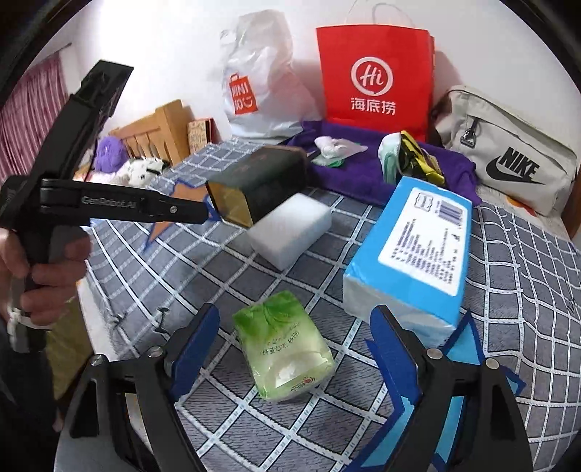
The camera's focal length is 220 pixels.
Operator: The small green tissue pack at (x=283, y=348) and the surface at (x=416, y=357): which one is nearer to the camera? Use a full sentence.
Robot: Out of the small green tissue pack at (x=283, y=348) and the surface at (x=416, y=357), closest to the camera is the surface at (x=416, y=357).
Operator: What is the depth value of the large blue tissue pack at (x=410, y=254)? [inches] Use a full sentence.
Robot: From the lens, the large blue tissue pack at (x=410, y=254) is about 5.9 inches away.
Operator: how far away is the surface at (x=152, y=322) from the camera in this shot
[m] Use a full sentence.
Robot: Along the camera's viewing axis, the surface at (x=152, y=322) is 0.192 metres out.
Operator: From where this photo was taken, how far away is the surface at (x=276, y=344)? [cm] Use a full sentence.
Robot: The estimated depth of the surface at (x=276, y=344) from the camera is 14.7 centimetres.
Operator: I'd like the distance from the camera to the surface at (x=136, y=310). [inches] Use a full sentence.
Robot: In camera coordinates, the surface at (x=136, y=310) has a depth of 8.0 inches.
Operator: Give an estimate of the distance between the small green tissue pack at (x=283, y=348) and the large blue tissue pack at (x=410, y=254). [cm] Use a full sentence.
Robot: The large blue tissue pack at (x=410, y=254) lies at a distance from the small green tissue pack at (x=283, y=348) of about 11.3 centimetres.
